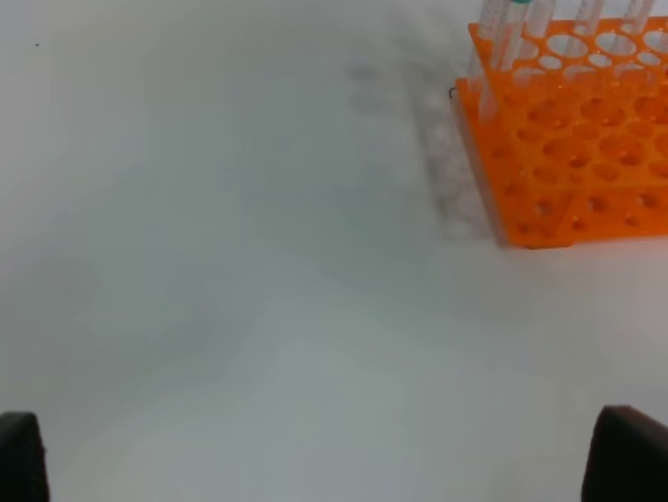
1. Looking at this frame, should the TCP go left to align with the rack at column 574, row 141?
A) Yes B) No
B
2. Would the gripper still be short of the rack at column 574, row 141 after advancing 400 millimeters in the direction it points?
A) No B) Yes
A
